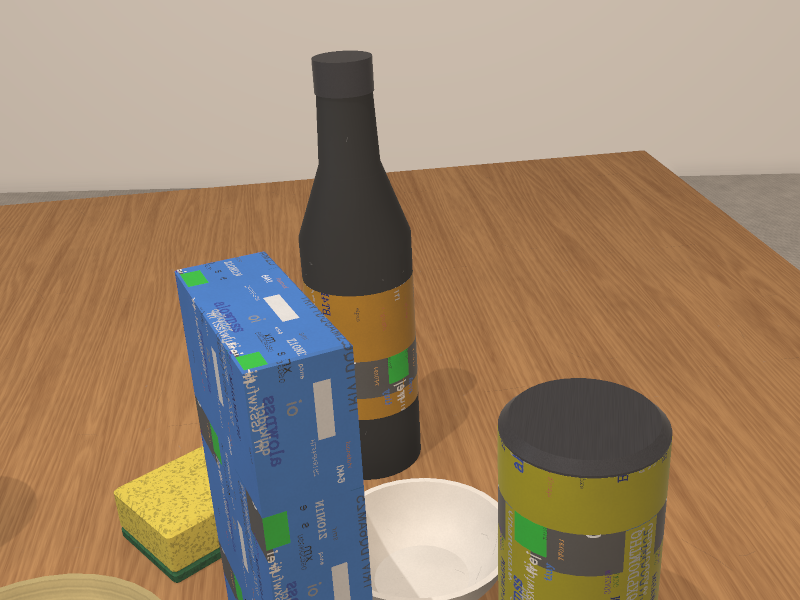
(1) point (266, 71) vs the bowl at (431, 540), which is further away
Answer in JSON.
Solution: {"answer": "point (266, 71)"}
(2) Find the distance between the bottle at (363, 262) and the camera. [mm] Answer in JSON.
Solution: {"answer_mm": 481}
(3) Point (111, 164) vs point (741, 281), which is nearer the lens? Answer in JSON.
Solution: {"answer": "point (741, 281)"}
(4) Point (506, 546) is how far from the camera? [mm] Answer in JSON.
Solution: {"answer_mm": 376}
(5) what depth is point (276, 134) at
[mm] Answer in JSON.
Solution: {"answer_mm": 2918}
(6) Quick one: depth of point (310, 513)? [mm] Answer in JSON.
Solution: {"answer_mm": 322}
